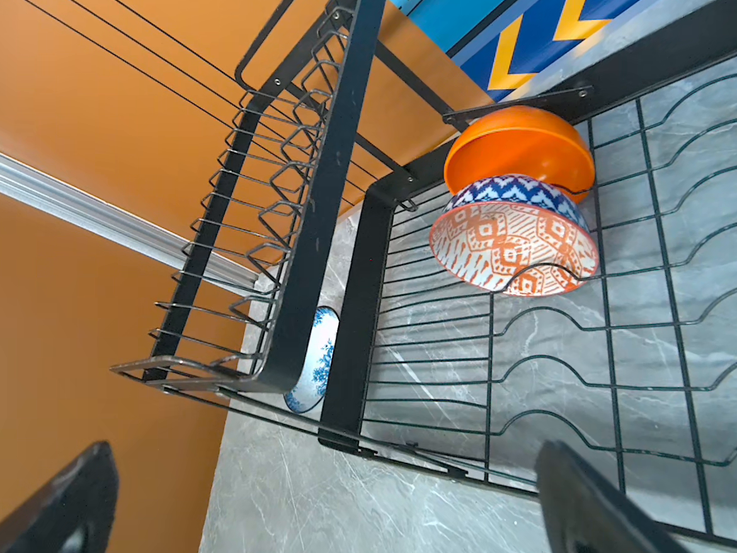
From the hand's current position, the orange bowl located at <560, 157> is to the right.
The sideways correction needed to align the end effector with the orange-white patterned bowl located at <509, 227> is 16.2 cm right.
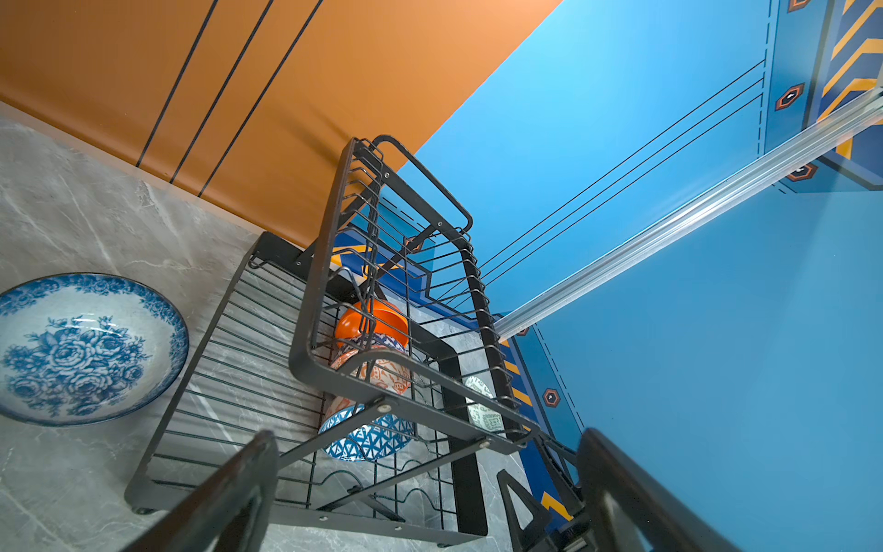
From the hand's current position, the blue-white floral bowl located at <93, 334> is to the left.
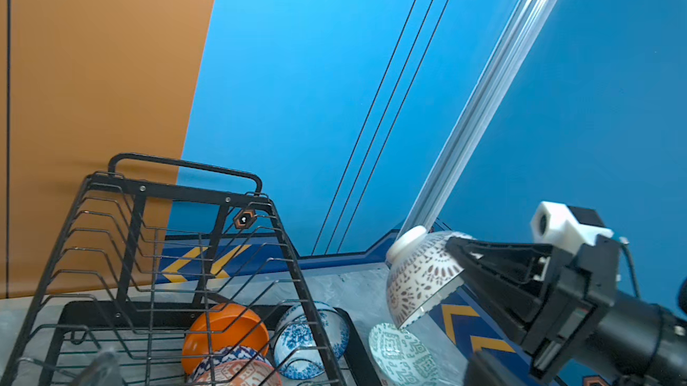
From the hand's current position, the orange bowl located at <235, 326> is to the left.
